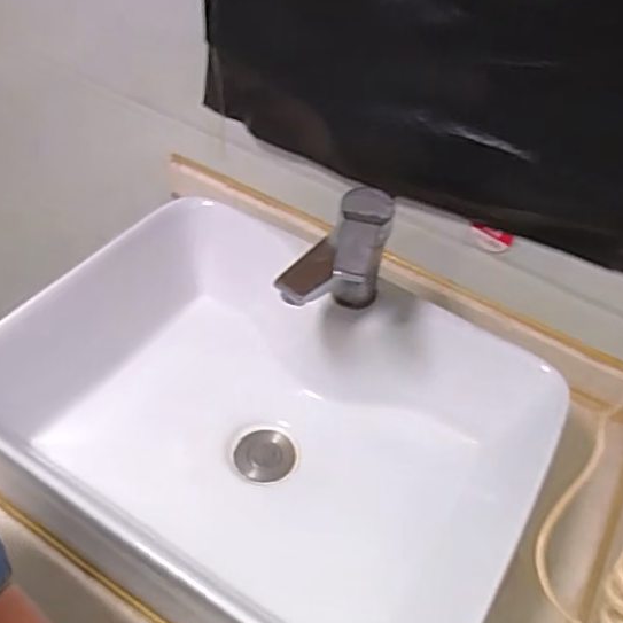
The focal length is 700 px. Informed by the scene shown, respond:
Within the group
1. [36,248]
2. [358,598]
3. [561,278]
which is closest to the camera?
[358,598]

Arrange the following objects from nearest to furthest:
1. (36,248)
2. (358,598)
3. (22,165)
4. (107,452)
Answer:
(358,598) → (107,452) → (22,165) → (36,248)

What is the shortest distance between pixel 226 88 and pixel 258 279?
24.7cm

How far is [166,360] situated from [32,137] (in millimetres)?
849

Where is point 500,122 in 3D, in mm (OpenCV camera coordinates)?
(181, -181, 671)

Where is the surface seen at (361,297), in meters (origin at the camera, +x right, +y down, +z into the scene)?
(0.050, -0.014, 0.699)

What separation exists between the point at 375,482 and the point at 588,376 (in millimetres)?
301

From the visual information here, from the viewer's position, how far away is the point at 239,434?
0.722 metres

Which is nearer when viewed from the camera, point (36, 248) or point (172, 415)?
point (172, 415)

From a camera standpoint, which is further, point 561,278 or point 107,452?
point 561,278

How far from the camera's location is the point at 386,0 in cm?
66.3

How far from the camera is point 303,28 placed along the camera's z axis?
2.327 ft

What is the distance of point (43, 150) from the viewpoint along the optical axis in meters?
1.421

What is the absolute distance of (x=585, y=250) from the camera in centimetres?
72.4

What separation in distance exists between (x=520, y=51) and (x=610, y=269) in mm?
244

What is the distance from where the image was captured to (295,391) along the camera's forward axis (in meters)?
0.761

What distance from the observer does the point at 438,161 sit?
0.729 m

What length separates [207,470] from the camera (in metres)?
0.695

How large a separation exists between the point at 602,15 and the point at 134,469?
585 millimetres

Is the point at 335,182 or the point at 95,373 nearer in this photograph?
the point at 95,373

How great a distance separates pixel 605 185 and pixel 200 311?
448 mm

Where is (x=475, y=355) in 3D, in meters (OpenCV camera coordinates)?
(0.164, 0.044, 0.701)

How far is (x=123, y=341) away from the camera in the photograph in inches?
29.91
